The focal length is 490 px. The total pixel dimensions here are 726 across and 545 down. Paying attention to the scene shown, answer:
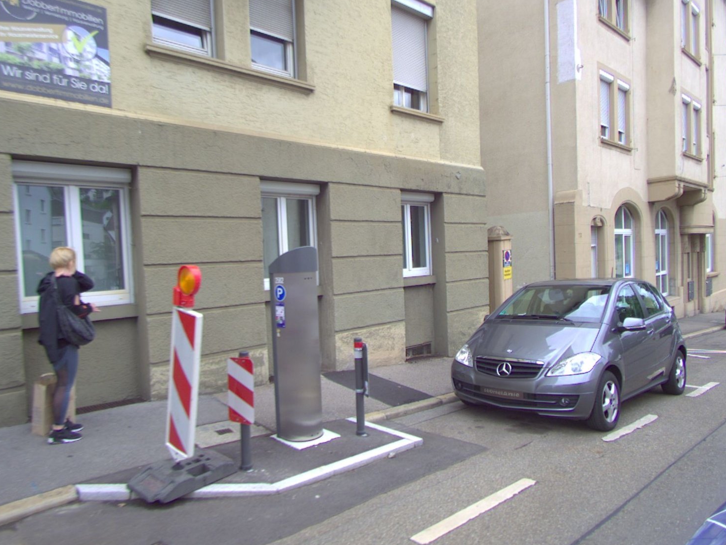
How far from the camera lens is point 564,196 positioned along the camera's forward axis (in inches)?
523

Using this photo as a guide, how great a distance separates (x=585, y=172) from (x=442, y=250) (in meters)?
6.42

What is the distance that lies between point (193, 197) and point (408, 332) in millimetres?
4579

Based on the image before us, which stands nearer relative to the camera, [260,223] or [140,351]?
[140,351]

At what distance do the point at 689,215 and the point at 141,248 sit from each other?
20.6 metres

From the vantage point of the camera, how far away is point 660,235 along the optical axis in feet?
57.8

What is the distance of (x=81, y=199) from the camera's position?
5.32 m

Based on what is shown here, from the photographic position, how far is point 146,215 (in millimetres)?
5217

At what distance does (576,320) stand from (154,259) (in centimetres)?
475

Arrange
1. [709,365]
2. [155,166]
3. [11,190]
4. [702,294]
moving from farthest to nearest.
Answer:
1. [702,294]
2. [709,365]
3. [155,166]
4. [11,190]

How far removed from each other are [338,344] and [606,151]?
1107 centimetres

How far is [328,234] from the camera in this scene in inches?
281

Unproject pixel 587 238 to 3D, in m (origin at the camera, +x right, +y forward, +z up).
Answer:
(5.92, 13.46, 0.87)

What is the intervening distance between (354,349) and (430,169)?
3390 mm

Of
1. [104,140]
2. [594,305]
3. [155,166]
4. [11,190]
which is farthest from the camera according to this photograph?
[594,305]

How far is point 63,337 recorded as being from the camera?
4.06 meters

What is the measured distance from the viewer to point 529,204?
46.5 feet

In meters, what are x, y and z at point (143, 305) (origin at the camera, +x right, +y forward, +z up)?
(-2.46, 5.31, -0.36)

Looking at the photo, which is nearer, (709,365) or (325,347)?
(325,347)

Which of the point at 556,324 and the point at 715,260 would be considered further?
the point at 715,260

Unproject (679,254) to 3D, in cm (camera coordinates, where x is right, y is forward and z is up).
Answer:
(1185, 1938, 66)

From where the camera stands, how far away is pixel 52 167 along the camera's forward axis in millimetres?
4759

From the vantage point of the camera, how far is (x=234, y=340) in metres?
5.97
